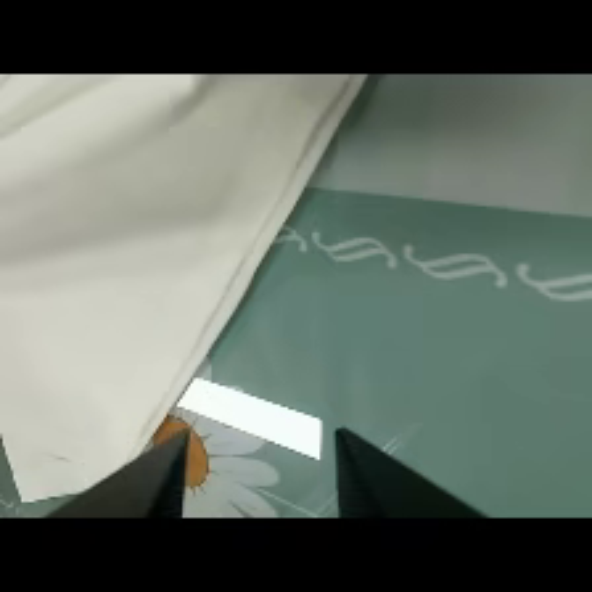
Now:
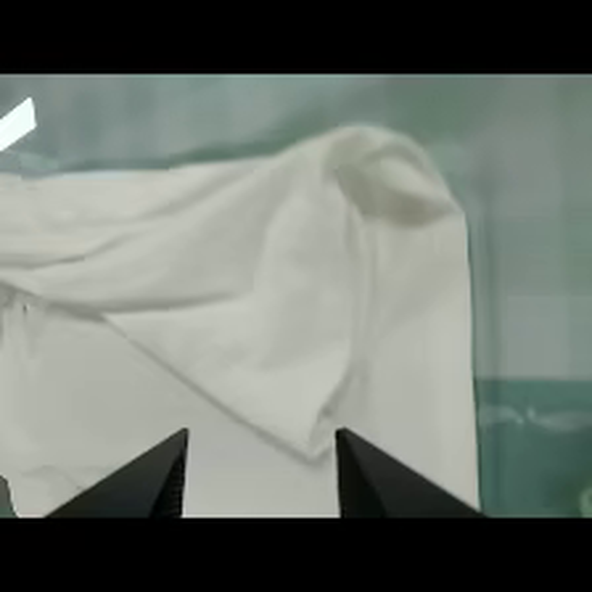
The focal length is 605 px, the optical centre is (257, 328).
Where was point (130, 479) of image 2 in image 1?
on the gripper
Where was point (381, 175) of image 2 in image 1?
out of view
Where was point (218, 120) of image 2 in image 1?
out of view
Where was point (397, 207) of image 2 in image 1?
out of view
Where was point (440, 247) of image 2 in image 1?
out of view
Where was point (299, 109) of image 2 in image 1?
out of view
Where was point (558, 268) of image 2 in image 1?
out of view
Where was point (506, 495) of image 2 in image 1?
out of view
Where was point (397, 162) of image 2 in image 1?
out of view
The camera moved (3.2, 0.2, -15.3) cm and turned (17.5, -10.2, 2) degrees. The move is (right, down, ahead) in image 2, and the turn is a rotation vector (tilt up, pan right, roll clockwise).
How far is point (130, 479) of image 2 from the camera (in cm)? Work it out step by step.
In image 1: it moves with the camera, so can't triangulate
Depth ≈ 15.0 cm
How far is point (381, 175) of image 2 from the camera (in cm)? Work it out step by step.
In image 1: out of view, so can't triangulate
Depth ≈ 31.0 cm
